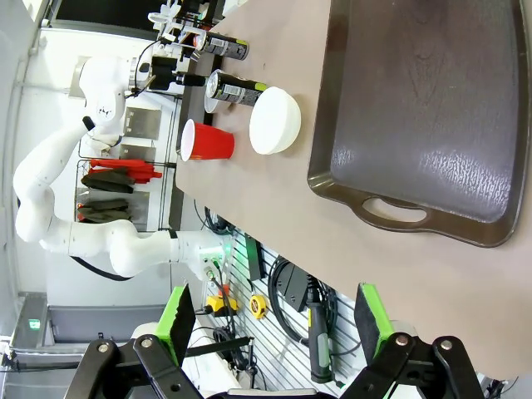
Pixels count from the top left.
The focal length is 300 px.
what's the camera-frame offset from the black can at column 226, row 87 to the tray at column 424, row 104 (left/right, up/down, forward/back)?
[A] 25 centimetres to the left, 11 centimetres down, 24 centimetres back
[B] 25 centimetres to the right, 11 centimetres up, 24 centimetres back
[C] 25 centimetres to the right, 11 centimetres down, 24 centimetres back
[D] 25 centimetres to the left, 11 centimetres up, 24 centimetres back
[C] 25 centimetres to the right, 11 centimetres down, 24 centimetres back
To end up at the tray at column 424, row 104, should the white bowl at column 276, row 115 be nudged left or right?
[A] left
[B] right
[B] right
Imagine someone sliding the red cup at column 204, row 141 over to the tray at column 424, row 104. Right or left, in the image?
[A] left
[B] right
[B] right
